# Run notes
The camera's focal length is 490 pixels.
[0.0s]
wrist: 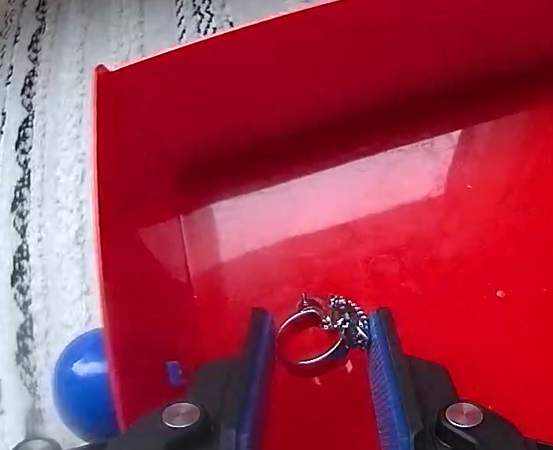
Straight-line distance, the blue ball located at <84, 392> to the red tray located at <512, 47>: 0.18m.
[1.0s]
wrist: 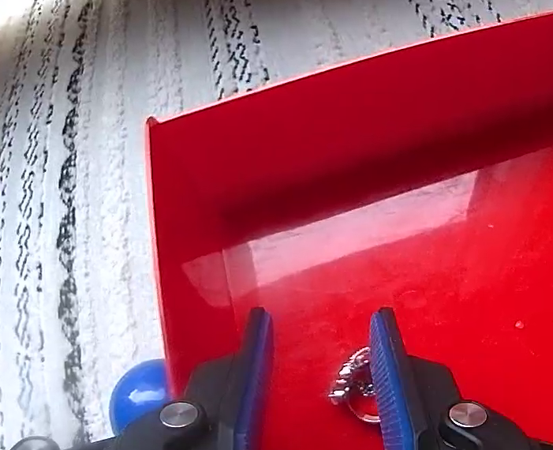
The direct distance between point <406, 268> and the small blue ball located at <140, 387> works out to 0.10m.
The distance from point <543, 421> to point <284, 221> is 0.12m.
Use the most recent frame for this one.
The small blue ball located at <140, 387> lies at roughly 0.13m from the camera.
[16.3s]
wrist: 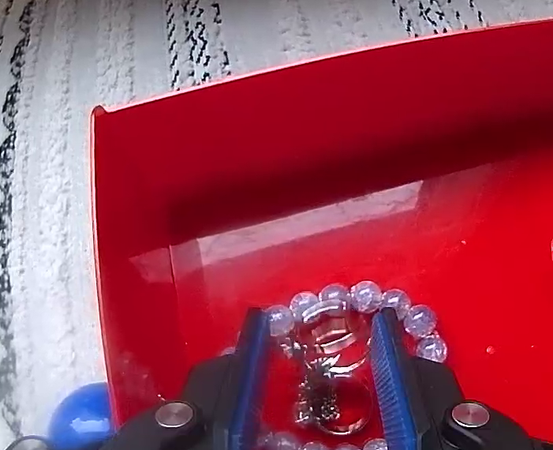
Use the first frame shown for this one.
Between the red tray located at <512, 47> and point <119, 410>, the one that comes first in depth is point <119, 410>.
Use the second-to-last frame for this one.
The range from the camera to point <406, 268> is 0.17m.
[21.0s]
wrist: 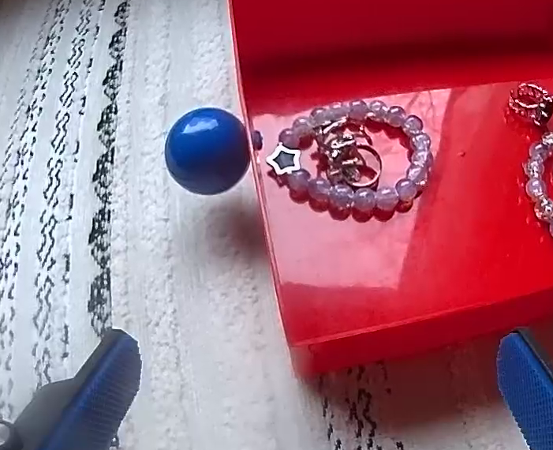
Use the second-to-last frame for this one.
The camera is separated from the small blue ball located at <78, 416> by 0.11m.
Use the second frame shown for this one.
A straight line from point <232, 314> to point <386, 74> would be 0.10m long.
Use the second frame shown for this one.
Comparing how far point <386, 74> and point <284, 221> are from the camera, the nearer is point <386, 74>.
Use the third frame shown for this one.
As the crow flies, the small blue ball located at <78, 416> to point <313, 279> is 0.09m.
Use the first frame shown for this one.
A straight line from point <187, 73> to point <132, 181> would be 0.04m long.
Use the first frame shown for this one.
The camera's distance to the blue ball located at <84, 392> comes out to 0.11m.
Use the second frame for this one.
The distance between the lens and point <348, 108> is 0.16m.
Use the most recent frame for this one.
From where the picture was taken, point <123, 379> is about 0.11m away.
